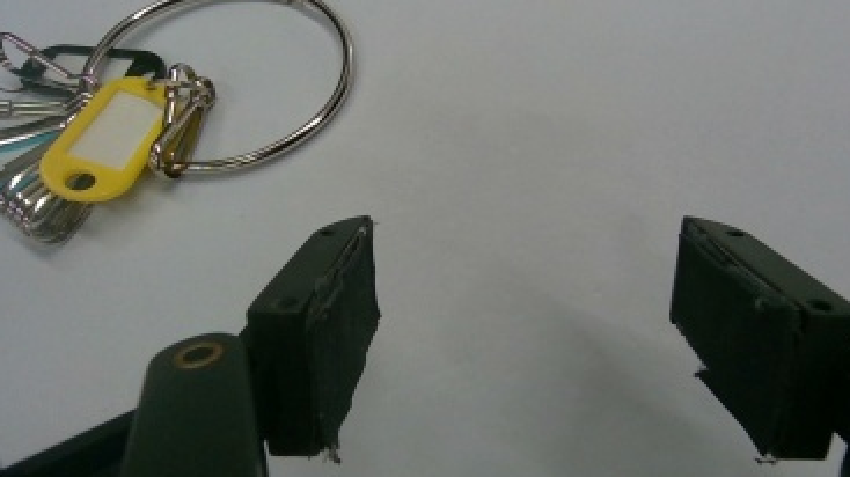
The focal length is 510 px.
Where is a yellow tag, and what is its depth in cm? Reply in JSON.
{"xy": [93, 158], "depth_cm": 13.9}
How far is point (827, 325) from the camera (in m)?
0.065
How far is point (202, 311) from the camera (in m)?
0.132
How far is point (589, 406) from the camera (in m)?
0.121
